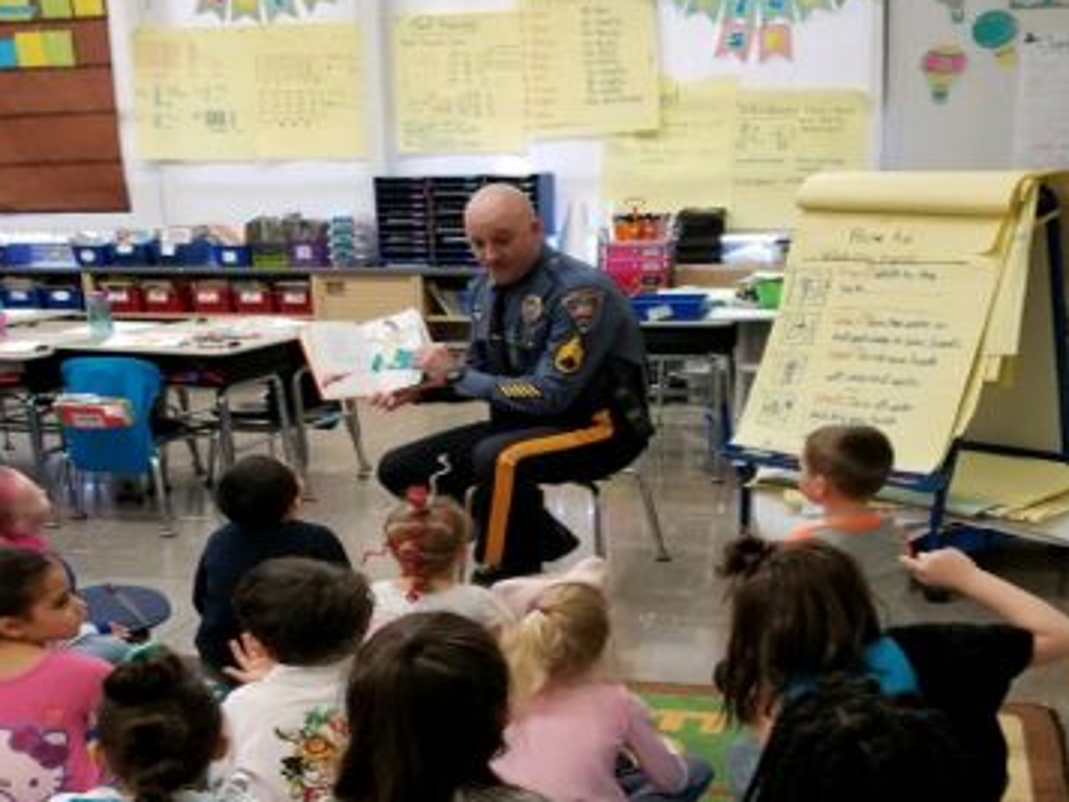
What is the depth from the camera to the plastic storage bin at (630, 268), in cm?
657.0
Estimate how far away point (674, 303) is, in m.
5.461
